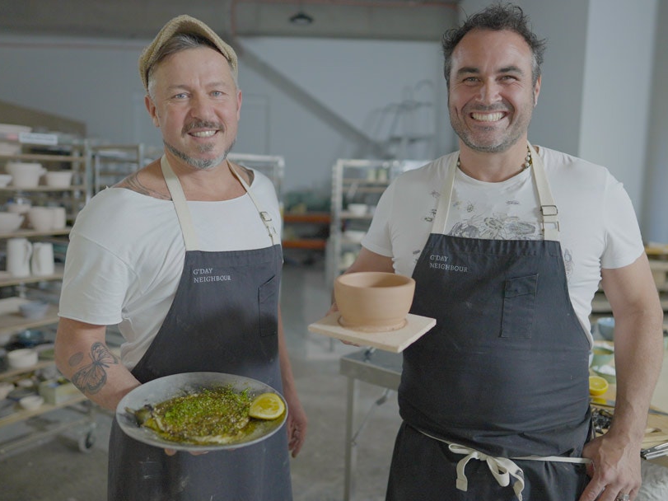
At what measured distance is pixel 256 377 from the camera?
1560mm

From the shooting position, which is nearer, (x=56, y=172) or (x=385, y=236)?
(x=385, y=236)

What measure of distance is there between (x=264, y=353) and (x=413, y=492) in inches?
21.2

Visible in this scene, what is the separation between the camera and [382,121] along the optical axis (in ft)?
28.9

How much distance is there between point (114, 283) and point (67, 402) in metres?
2.52

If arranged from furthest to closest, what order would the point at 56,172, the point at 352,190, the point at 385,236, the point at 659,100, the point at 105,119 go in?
the point at 105,119
the point at 352,190
the point at 659,100
the point at 56,172
the point at 385,236

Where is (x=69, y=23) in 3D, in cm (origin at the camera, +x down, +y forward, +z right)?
(-304, 770, -354)

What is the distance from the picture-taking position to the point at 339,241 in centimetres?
561

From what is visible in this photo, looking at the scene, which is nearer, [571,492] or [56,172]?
[571,492]

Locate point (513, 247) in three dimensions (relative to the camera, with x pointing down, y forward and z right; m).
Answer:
(-0.01, 1.40, 0.44)

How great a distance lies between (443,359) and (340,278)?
370mm

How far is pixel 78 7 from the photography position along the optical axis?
757cm

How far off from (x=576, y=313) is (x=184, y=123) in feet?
3.55

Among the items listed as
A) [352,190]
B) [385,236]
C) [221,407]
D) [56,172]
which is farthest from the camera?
[352,190]

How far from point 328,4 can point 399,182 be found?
23.0 feet

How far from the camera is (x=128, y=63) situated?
864cm

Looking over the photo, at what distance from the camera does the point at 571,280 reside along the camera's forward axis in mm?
1391

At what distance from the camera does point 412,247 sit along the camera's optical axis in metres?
1.51

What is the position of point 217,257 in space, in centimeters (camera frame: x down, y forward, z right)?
(2, 146, -30)

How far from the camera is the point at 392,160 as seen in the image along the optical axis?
762 cm

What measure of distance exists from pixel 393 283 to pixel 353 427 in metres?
1.55

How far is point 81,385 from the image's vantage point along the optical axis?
133cm
